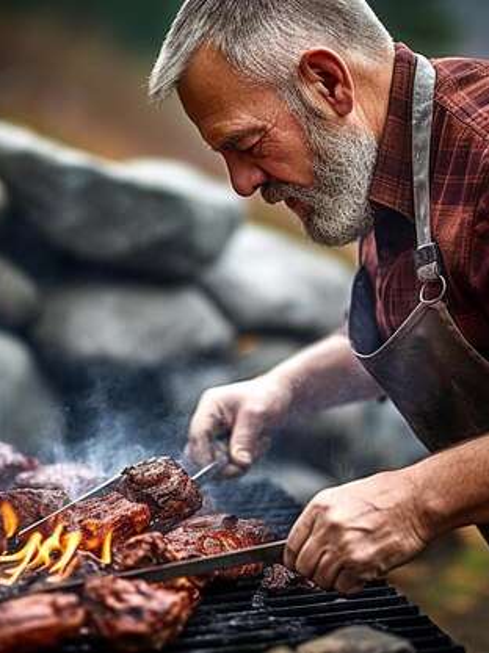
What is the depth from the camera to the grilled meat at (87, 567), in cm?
280.9
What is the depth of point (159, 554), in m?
2.78
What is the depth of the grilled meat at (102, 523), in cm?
309.0
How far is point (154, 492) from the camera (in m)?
3.31
